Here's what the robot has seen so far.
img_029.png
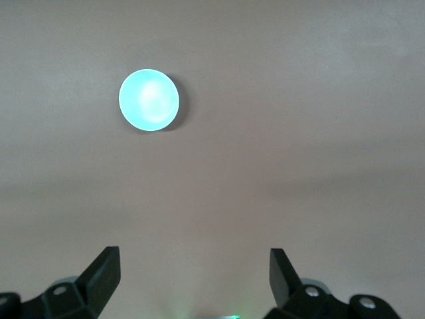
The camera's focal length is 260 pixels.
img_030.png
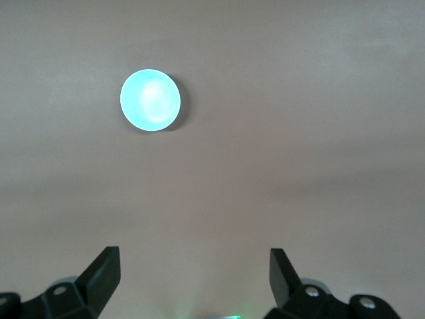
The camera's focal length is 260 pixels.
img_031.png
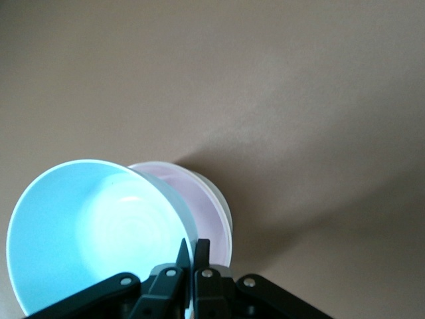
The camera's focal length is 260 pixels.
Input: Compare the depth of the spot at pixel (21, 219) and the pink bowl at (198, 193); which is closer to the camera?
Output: The spot at pixel (21, 219) is closer.
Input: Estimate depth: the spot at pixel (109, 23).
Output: Estimated at 10.0 inches.
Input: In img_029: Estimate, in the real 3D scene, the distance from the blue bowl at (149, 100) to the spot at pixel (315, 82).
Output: approx 13.8 inches
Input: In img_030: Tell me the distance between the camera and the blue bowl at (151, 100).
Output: Approximately 21.4 inches.
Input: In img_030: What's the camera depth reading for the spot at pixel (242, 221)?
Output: Estimated at 24.1 inches.
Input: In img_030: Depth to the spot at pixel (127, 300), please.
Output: Depth: 26.3 inches.
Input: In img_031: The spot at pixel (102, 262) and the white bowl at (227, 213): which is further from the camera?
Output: It's the white bowl at (227, 213).
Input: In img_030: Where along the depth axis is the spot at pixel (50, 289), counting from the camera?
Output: It's about 4.1 inches away.
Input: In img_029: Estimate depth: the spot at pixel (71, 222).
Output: About 24.3 inches.
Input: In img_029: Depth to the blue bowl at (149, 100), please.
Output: The blue bowl at (149, 100) sits about 21.4 inches away.
